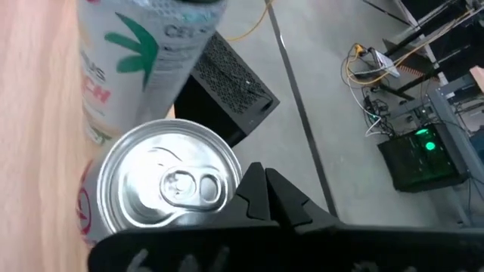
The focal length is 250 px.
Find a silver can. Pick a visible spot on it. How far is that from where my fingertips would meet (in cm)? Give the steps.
Where the fingertips would meet: at (268, 180), depth ≈ 10.9 cm
Silver can: at (162, 178), depth ≈ 9.4 cm
Forward = object depth - fingertip depth = 9.4 - 10.9 = -1.5 cm
Right of the fingertips ≈ -4.2 cm
Down from the fingertips ≈ -0.3 cm
Distance = √(forward² + right² + down²) = √((-1.5)² + (-4.2)² + (-0.3)²) = 4.5 cm
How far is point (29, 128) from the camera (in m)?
0.177
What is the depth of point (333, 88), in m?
2.264
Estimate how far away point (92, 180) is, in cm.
9.1
